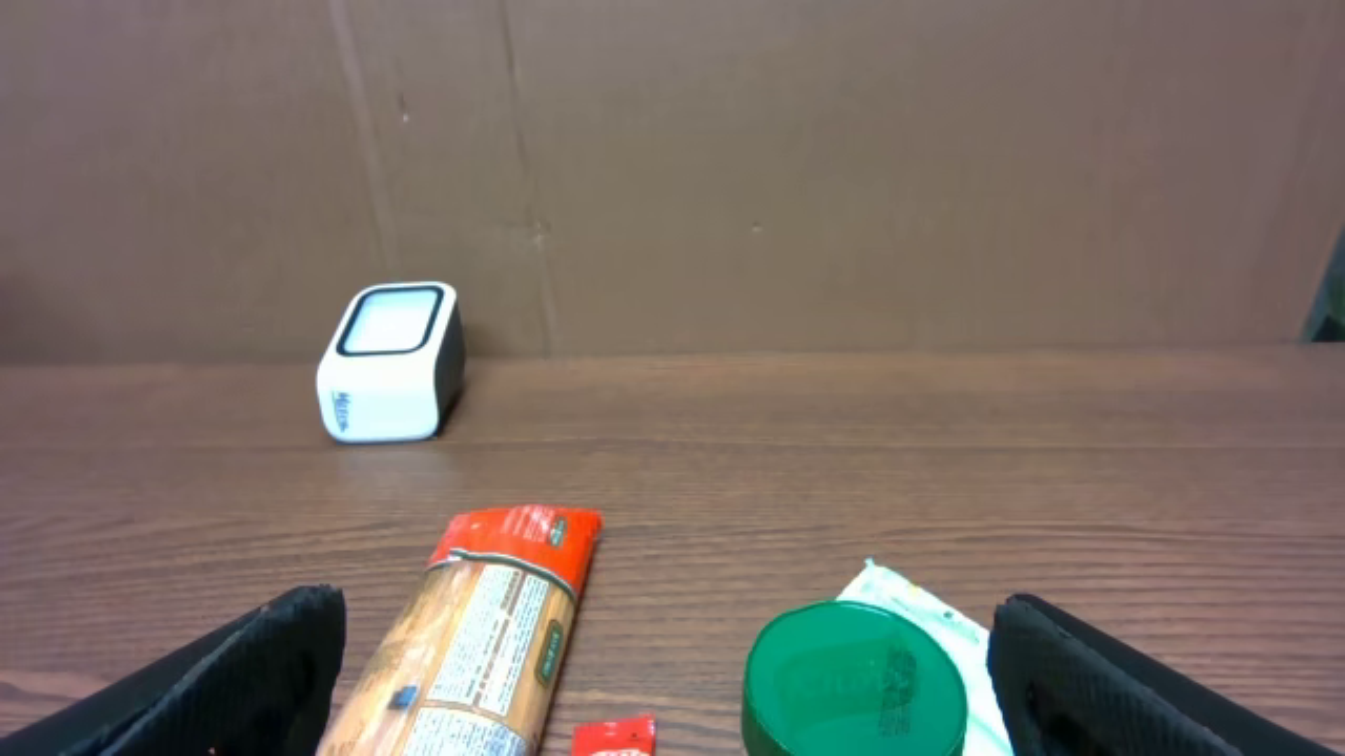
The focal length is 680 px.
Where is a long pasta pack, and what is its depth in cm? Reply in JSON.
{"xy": [454, 689], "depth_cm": 26.5}
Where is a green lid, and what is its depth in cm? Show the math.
Pixel: (852, 681)
Endpoints: (745, 678), (959, 678)
Apparent size = 959 - 745 = 214 px
Physical size ~ 6.2 cm
Depth = focal length * physical size / apparent size = 680 * 6.2 / 214 = 19.7 cm
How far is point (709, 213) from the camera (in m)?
0.589
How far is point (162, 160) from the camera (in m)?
0.621
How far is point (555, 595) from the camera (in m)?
0.325
